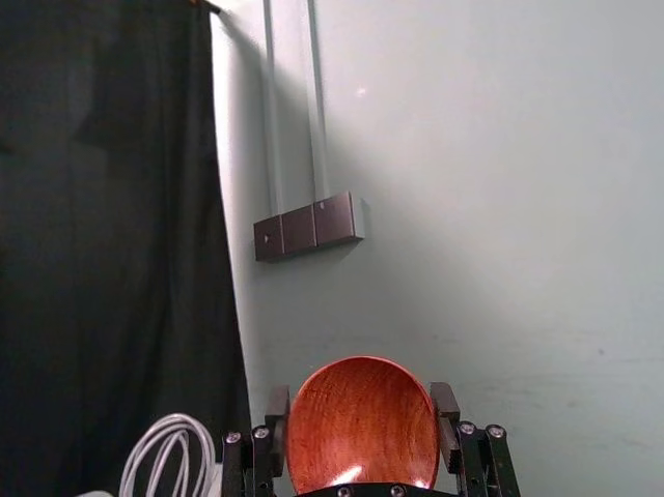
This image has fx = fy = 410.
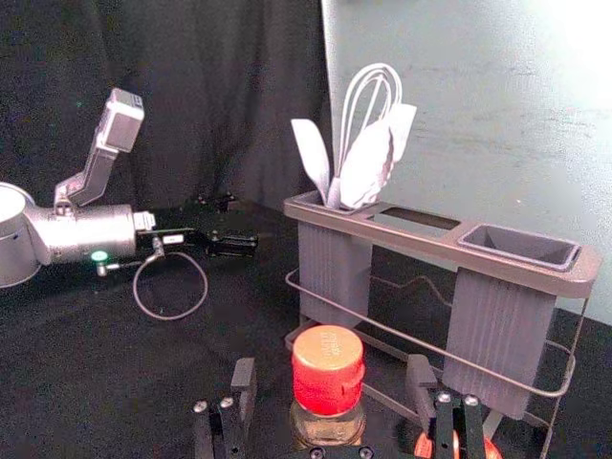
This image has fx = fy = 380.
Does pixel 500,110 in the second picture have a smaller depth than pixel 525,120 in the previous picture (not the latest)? No.
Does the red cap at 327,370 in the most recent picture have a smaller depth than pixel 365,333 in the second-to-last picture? Yes.
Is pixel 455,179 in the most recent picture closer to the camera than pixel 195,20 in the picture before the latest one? Yes.
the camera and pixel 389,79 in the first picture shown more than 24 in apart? Yes.
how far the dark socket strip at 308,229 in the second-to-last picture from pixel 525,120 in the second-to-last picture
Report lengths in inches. 16.6
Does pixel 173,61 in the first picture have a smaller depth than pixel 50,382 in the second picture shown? No.
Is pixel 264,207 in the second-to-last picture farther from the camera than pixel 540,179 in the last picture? Yes.
